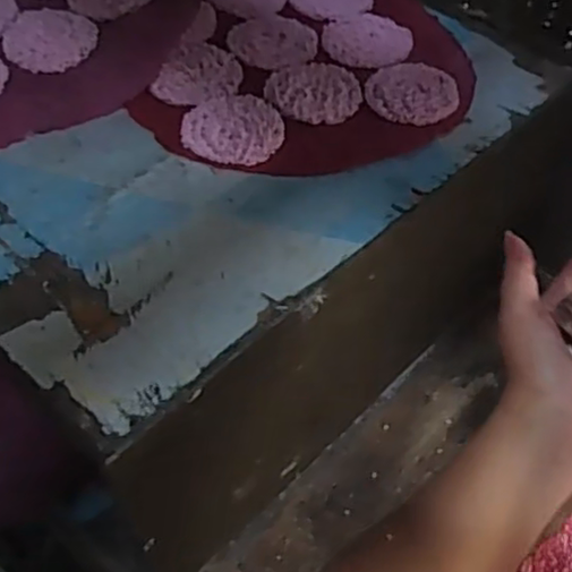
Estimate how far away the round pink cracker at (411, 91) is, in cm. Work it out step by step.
Edges: (363, 95), (460, 95)
Physical span ≈ 8.4 cm
Apparent span = 460 − 363 = 97 px
Focal length ≈ 750 px
Distance from the camera = focal length × physical span / apparent span = 750 × 8.4 / 97 = 64.9 cm
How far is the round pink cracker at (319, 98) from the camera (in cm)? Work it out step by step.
Edges: (263, 94), (362, 94)
Physical span ≈ 8.5 cm
Apparent span = 362 − 263 = 99 px
Distance from the camera = focal length × physical span / apparent span = 750 × 8.5 / 99 = 64.4 cm
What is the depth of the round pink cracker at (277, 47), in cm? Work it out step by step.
Edges: (228, 48), (317, 36)
Physical span ≈ 8.3 cm
Apparent span = √((317 − 228)² + (48 − 36)²) = 90 px
Distance from the camera = focal length × physical span / apparent span = 750 × 8.3 / 90 = 69.2 cm
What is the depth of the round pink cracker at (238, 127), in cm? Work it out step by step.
Edges: (179, 131), (284, 131)
Physical span ≈ 8.5 cm
Apparent span = 284 − 179 = 105 px
Distance from the camera = focal length × physical span / apparent span = 750 × 8.5 / 105 = 60.7 cm
